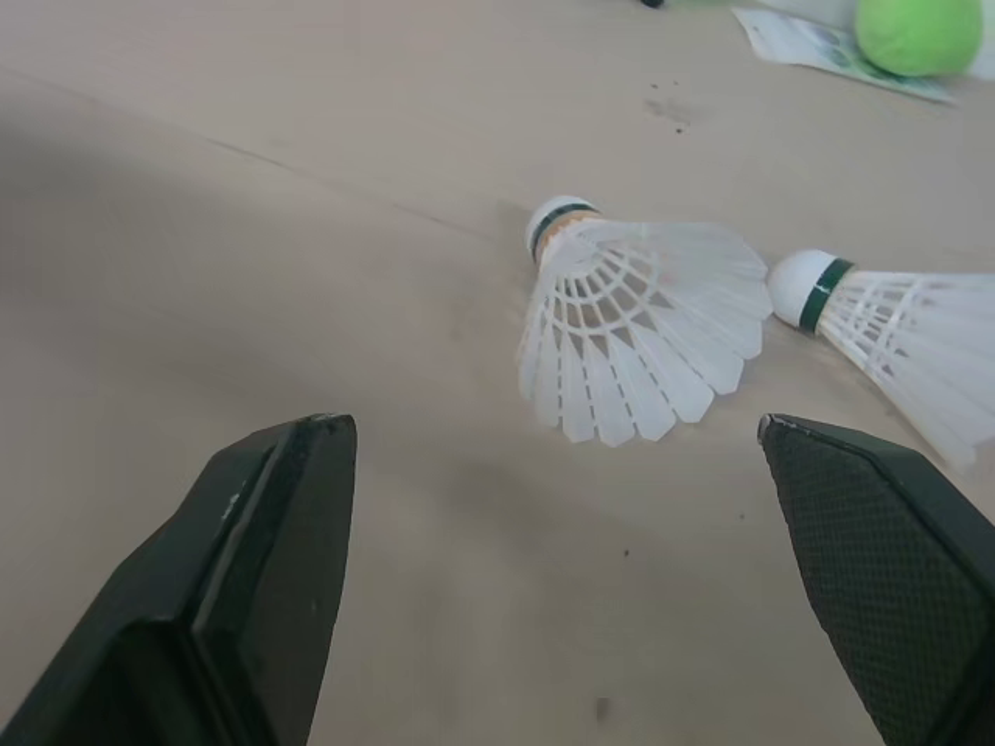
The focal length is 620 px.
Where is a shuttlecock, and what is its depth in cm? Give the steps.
Pixel: (647, 311)
Edges: (529, 317), (760, 332)
Apparent size = √((760 − 529)² + (332 − 317)²) = 231 px
Physical size ≈ 6.0 cm
Distance from the camera = focal length × physical size ÷ apparent size = 620 × 6.0 ÷ 231 = 16.1 cm
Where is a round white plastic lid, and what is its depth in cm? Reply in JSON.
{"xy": [557, 202], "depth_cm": 19.1}
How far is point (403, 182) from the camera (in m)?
0.209
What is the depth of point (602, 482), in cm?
14.6
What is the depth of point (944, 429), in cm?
15.7
